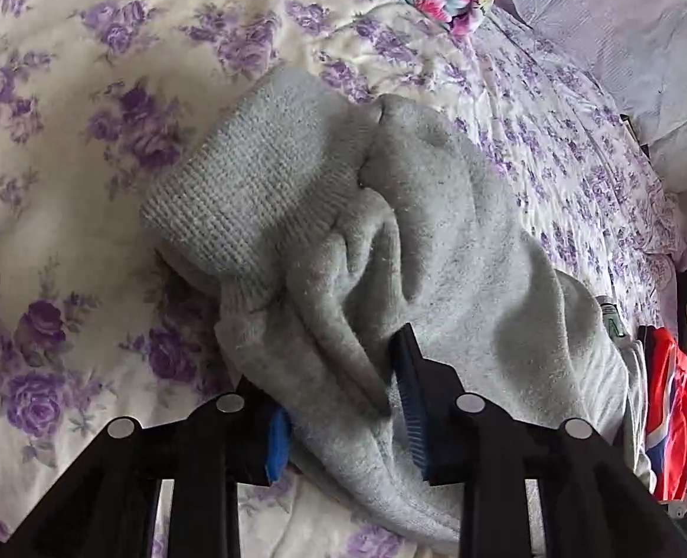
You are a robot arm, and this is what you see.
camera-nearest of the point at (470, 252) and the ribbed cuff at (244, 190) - the ribbed cuff at (244, 190)
